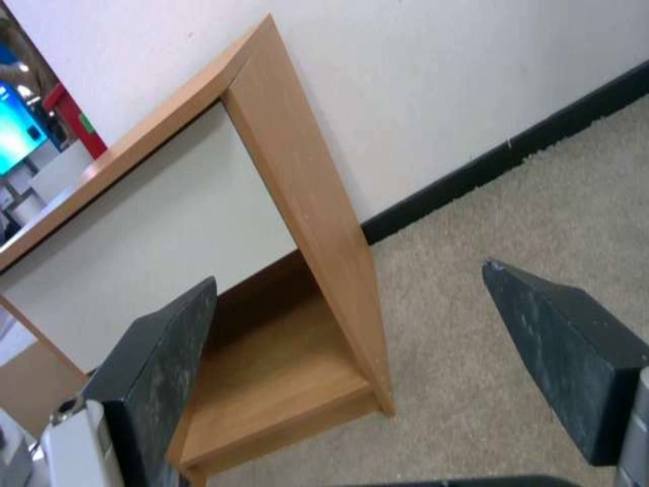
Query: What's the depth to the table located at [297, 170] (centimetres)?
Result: 45 cm.
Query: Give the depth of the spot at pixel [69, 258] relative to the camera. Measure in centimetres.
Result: 41 cm.
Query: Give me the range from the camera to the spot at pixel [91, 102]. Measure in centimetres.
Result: 66 cm.
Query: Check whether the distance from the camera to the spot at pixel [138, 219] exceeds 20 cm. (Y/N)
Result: Y.
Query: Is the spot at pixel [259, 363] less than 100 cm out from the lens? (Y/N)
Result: Y.
